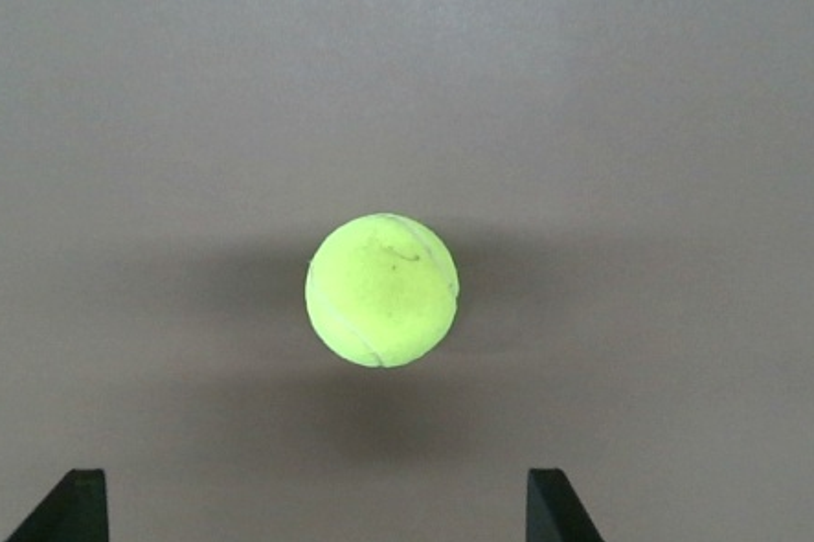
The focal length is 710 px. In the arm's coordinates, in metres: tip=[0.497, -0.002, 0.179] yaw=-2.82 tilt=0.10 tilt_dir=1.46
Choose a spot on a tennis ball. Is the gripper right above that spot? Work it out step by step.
Tennis ball: pixel (381, 282)
Spot straight below the gripper: (352, 304)
Gap right in the picture ≈ 0.012 m
Gap up in the picture ≈ 0.010 m
Picture right, in the arm's axes = (cos(yaw), sin(yaw)) = (cos(-2.82), sin(-2.82)) = (-0.949, -0.316)
Picture up, in the arm's axes = (-sin(yaw), cos(yaw)) = (0.316, -0.949)
Move = gap right * picture right + gap up * picture up = 0.012 * (-0.949, -0.316) + 0.010 * (0.316, -0.949) = (-0.008, -0.013) m
Target = tip + move = (0.497, -0.002) + (-0.008, -0.013) = (0.489, -0.015) m
Length of the move = sqrt((-0.008)^2 + (-0.013)^2) = 0.015 m
Lined up (within 0.02 m)? 0.015 < 0.02, so yes
